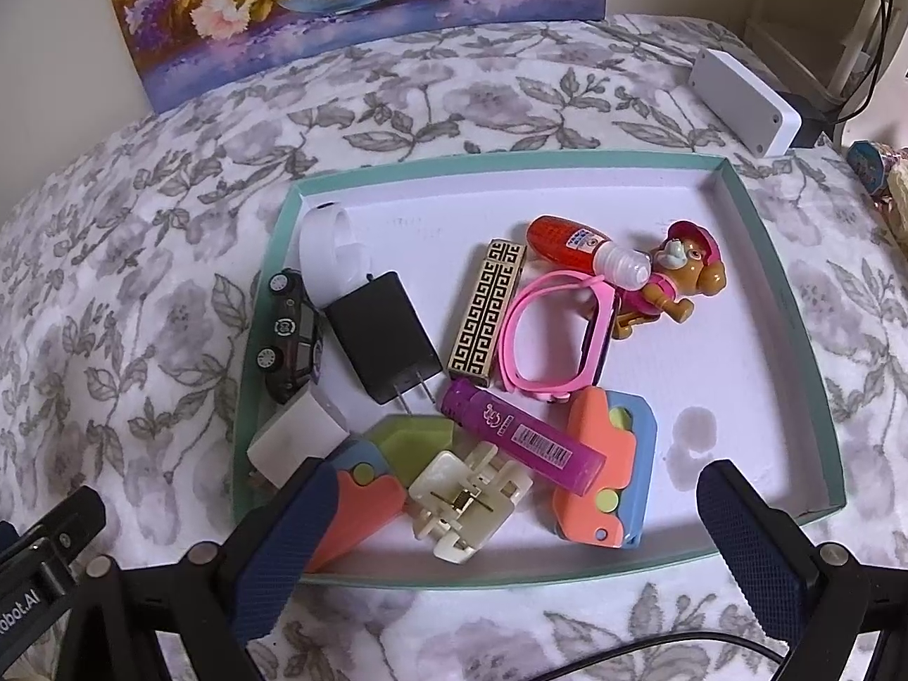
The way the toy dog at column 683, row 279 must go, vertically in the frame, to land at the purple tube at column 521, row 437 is down.
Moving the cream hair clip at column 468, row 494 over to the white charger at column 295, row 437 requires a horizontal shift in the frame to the left.
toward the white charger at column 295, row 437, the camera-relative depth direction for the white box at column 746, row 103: closer
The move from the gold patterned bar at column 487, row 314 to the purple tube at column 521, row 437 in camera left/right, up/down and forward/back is 0.6 inches to the right, 2.1 inches down and 1.4 inches back.
